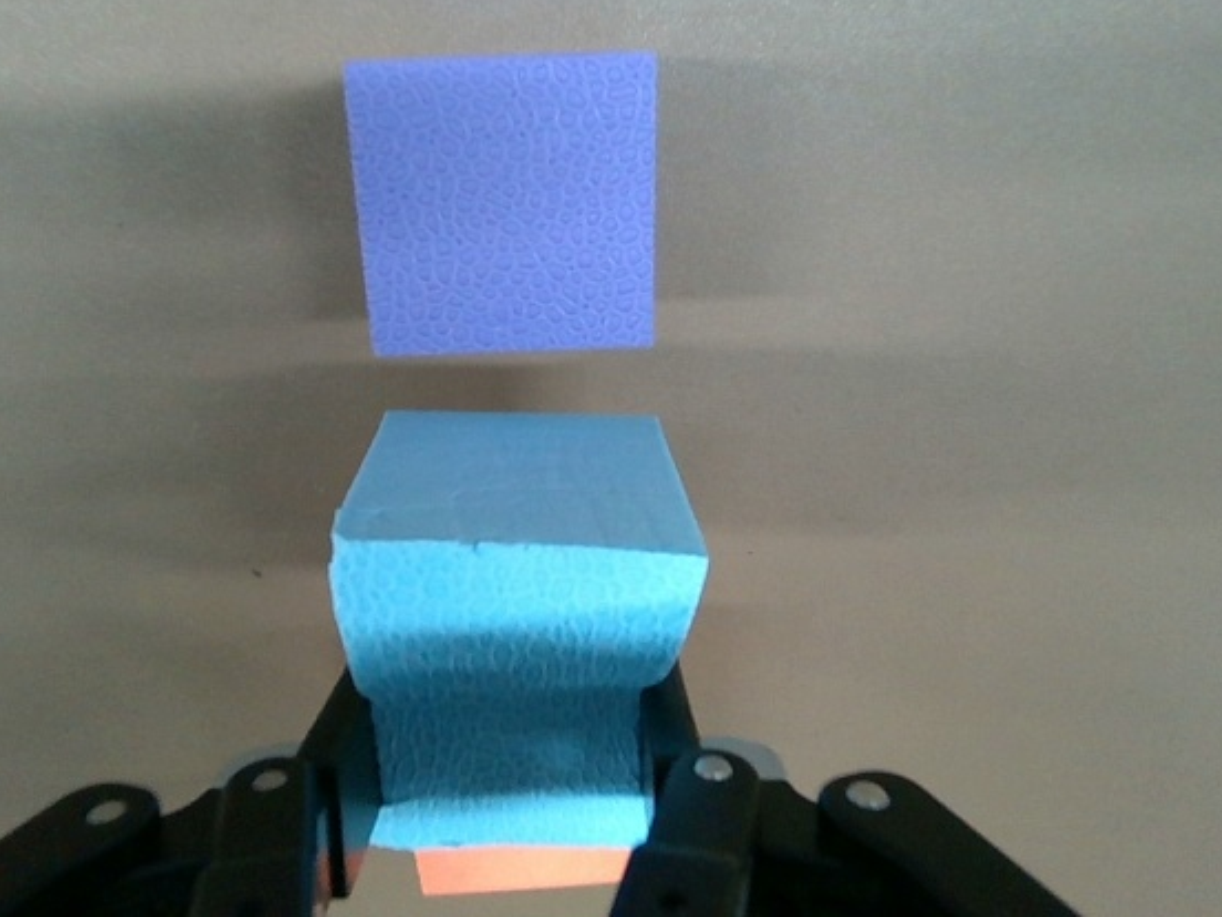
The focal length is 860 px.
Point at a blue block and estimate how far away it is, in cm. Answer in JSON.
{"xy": [516, 574], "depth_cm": 12.6}
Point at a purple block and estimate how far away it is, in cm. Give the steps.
Location: (503, 169)
Opposite edges: (356, 209), (653, 199)
Apparent size = √((653 − 356)² + (209 − 199)²) = 297 px
Real size ≈ 5.9 cm
Depth = focal length × real size ÷ apparent size = 860 × 5.9 ÷ 297 = 17.1 cm
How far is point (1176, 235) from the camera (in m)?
0.235
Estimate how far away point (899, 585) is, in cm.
27.8
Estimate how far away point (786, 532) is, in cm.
27.0
